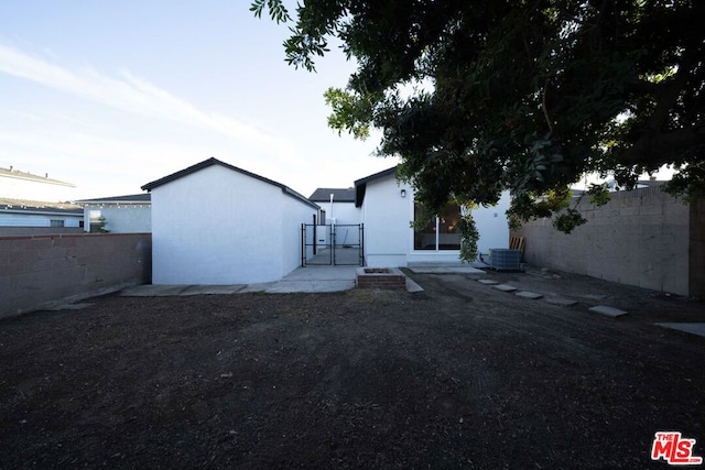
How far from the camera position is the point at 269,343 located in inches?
170

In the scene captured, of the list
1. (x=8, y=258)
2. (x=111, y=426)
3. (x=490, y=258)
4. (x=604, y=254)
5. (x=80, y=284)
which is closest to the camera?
(x=111, y=426)

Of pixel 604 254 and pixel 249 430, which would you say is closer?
pixel 249 430

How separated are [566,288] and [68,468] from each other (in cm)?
1004

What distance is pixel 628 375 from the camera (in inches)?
128

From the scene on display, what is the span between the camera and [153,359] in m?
3.89

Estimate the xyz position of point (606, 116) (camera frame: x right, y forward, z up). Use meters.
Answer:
(2.05, 2.27, 0.96)

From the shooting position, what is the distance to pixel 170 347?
14.0ft

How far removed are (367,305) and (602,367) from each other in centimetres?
394

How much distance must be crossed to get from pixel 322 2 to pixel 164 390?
421 centimetres

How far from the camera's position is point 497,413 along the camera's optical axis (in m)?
2.64

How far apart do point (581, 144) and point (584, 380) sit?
8.55 feet

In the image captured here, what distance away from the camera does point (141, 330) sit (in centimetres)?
503

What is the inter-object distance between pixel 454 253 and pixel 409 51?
9.86 m

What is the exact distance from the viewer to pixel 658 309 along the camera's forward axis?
19.3 ft

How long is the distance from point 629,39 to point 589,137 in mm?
1784

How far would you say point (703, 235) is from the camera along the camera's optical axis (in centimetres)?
652

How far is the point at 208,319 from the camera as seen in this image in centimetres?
555

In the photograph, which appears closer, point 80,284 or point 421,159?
point 421,159

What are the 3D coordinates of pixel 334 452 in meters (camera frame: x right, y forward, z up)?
(-0.14, 2.20, -1.71)

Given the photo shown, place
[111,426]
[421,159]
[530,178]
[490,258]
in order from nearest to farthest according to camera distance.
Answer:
[530,178], [111,426], [421,159], [490,258]

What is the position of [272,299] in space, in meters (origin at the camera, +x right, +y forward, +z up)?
(-2.00, 7.02, -1.63)

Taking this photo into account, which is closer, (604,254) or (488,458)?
(488,458)
